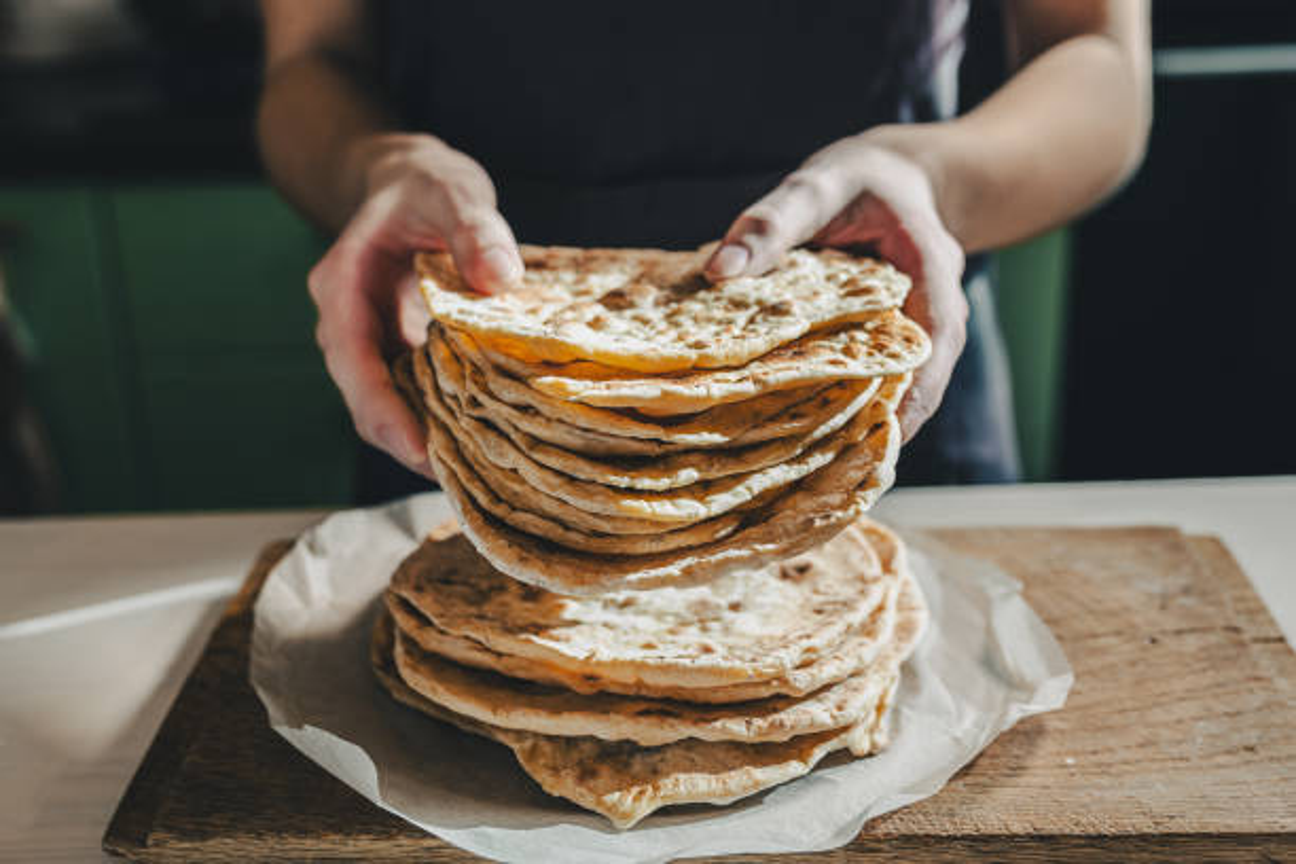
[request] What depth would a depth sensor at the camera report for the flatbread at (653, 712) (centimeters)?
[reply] I'd say 76.8 centimetres.
